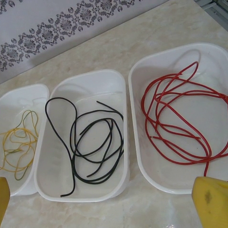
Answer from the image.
Prompt: Current distance from fingertips to the white trays at x=55, y=164?
(1) 287 mm
(2) 927 mm
(3) 627 mm
(4) 425 mm
Response: 1

